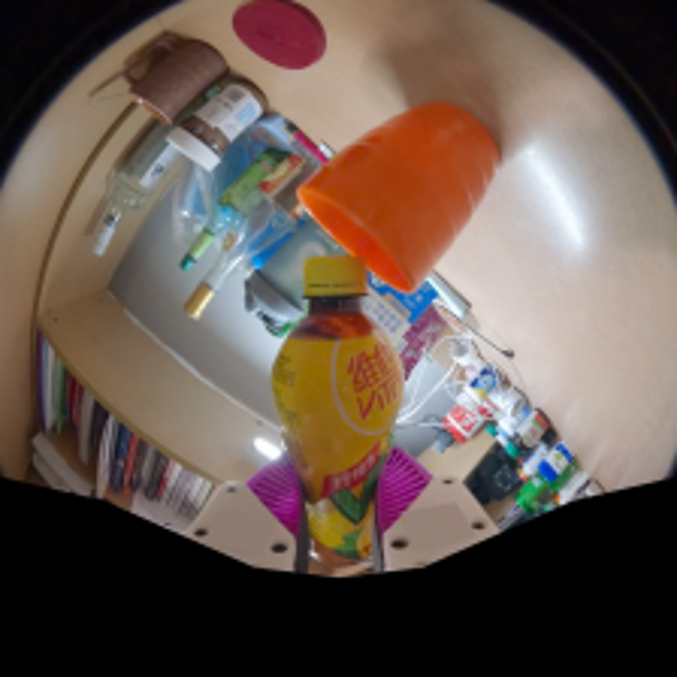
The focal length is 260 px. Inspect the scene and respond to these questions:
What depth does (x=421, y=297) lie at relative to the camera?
42.3 centimetres

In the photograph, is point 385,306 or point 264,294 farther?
point 385,306

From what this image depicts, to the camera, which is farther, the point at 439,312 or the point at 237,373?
the point at 237,373

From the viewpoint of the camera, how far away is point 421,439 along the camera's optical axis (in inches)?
32.41

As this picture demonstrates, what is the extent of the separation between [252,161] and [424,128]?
1.158ft

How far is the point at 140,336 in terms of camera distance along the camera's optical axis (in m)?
0.456

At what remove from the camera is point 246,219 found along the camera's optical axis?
324 millimetres

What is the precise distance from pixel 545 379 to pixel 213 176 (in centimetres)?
60.3

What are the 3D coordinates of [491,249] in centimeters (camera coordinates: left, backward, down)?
(-13.9, -20.4, -8.0)

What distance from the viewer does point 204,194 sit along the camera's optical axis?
1.091ft

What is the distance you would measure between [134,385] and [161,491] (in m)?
0.240

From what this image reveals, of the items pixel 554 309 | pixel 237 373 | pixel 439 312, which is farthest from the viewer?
pixel 237 373

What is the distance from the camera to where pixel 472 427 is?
23.66 inches

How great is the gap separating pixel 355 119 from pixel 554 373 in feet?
1.227

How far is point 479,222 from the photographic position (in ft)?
0.607

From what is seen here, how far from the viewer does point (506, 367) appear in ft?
1.429

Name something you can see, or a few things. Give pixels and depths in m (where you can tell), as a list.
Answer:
- yellow bottle [340, 409]
- orange cup [400, 188]: 0.084 m

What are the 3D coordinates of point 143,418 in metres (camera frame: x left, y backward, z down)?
(0.303, -0.307, 0.126)
